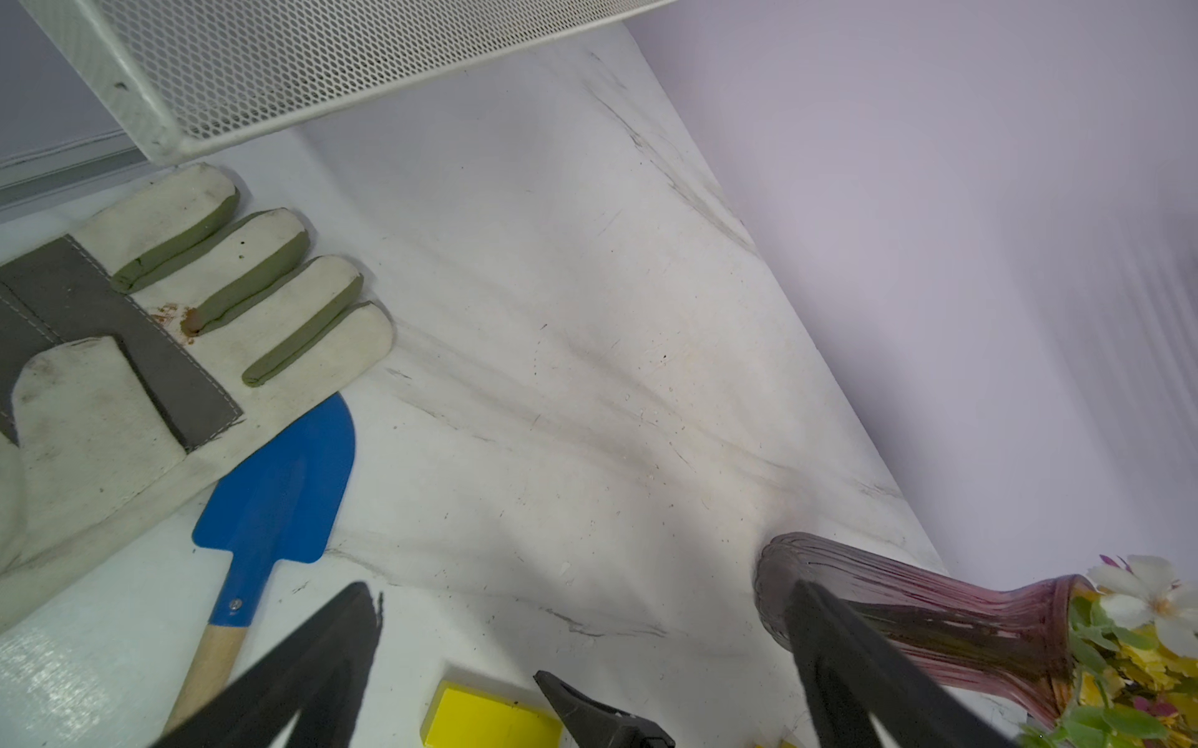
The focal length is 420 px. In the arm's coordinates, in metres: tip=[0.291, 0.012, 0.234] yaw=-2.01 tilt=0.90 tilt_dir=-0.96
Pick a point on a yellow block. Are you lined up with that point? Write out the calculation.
Yellow block: pixel (472, 718)
Spot straight below the gripper: (413, 536)
Error right in the image ≈ 0.047 m
Error up in the image ≈ -0.105 m
Image right, in the arm's axes = (cos(yaw), sin(yaw)) = (cos(-2.01), sin(-2.01)) = (-0.425, -0.905)
Image up, in the arm's axes = (-sin(yaw), cos(yaw)) = (0.905, -0.425)
Move = error right × image right + error up × image up = 0.047 × (-0.425, -0.905) + (-0.105) × (0.905, -0.425) = (-0.115, 0.002) m
Goal = tip + move = (0.291, 0.012) + (-0.115, 0.002) = (0.176, 0.014) m
Distance to move = √((-0.115)² + 0.002²) = 0.115 m
Lined up (within 0.02 m)? 0.115 ≥ 0.02, so no
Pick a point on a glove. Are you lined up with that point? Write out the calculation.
Glove: pixel (176, 333)
Spot straight below the gripper: (413, 536)
Error right in the image ≈ -0.135 m
Error up in the image ≈ 0.106 m
Image right, in the arm's axes = (cos(yaw), sin(yaw)) = (cos(-2.01), sin(-2.01)) = (-0.425, -0.905)
Image up, in the arm's axes = (-sin(yaw), cos(yaw)) = (0.905, -0.425)
Move = error right × image right + error up × image up = -0.135 × (-0.425, -0.905) + 0.106 × (0.905, -0.425) = (0.153, 0.077) m
Goal = tip + move = (0.291, 0.012) + (0.153, 0.077) = (0.444, 0.089) m
Distance to move = √(0.153² + 0.077²) = 0.171 m
Lined up (within 0.02 m)? 0.171 ≥ 0.02, so no
